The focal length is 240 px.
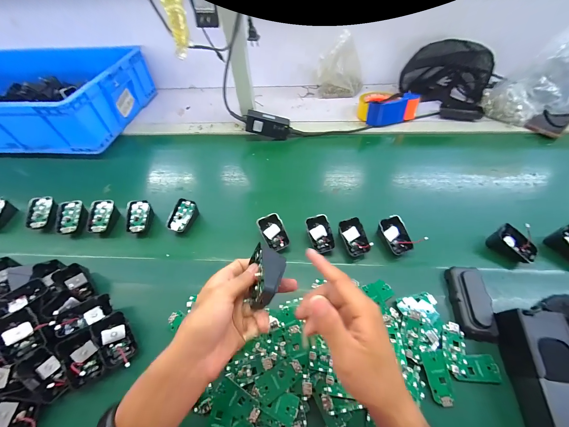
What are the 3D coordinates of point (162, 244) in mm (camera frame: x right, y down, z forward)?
(-259, 65, 510)

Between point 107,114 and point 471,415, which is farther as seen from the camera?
point 107,114

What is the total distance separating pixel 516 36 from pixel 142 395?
2.029 metres

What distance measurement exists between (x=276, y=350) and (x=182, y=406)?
0.149m

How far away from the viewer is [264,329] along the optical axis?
229 mm

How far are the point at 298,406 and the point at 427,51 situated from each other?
2.947ft

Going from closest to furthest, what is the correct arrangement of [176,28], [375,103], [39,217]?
[176,28] → [39,217] → [375,103]

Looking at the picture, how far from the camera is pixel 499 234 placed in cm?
42.7

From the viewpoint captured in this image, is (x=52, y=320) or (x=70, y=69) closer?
(x=52, y=320)

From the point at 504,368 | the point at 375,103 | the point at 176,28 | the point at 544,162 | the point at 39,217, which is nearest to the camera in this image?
the point at 176,28

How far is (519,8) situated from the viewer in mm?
1235

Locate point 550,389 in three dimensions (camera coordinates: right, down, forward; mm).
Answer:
(312, 207, 283)

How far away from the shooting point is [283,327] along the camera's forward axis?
14.36 inches

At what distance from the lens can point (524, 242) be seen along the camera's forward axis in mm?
428

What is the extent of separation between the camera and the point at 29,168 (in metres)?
0.680

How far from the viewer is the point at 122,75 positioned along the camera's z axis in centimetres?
71.7

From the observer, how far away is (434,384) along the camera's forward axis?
12.73 inches

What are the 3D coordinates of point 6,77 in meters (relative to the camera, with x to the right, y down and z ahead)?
(-1.076, -0.527, 0.933)

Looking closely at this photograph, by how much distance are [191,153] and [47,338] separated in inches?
25.48

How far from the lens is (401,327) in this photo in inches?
13.99

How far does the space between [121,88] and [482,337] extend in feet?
3.364

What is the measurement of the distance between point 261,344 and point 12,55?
4.742 ft
